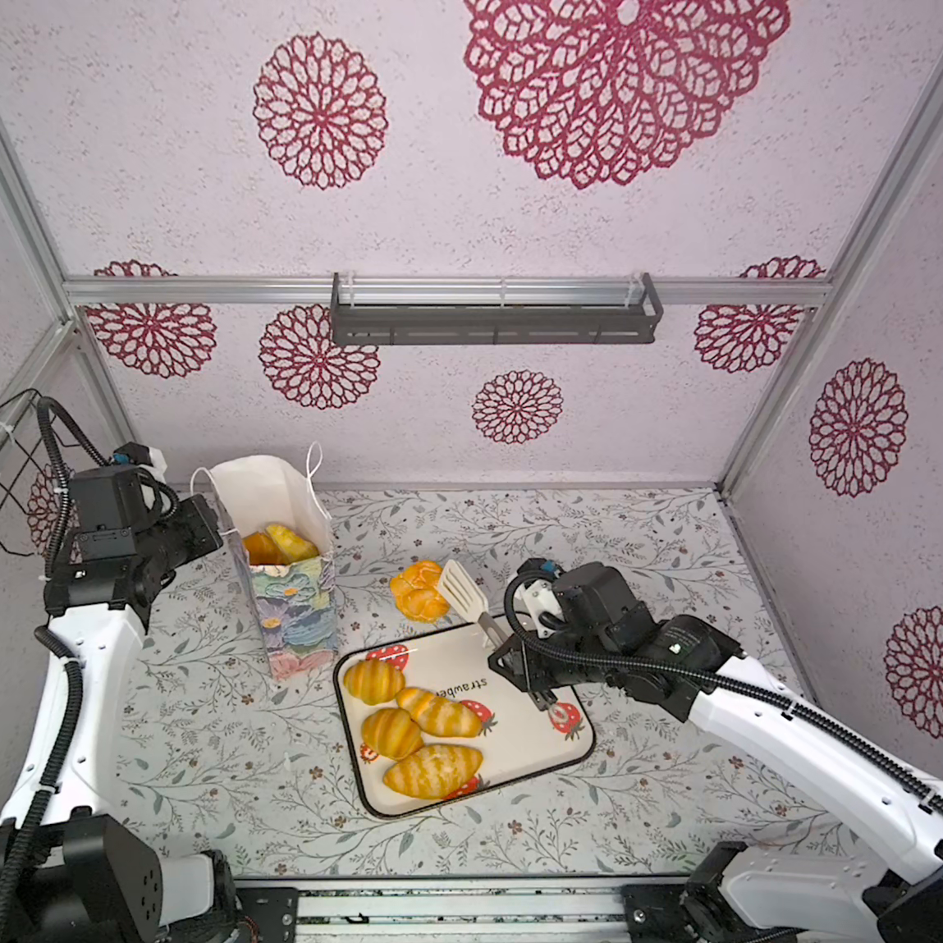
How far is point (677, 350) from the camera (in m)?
1.056
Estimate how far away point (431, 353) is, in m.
1.054
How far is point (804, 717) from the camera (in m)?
0.473
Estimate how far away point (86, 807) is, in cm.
41.0
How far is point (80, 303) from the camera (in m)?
0.951
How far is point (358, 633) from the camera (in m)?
1.034
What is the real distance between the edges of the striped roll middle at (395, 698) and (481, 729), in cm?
13.6
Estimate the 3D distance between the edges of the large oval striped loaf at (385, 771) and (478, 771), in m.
0.130
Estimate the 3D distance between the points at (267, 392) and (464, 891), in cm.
85.9
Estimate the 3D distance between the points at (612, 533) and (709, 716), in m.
0.694
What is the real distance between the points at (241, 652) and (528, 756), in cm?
48.1
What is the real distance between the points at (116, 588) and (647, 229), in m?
0.864
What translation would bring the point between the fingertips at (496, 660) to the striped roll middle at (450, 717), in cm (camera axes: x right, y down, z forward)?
-5.1, 10.8, 12.9
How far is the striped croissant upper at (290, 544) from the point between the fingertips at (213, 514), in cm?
17.7
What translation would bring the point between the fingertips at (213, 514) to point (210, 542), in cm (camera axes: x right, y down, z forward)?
2.8, 3.8, -9.8
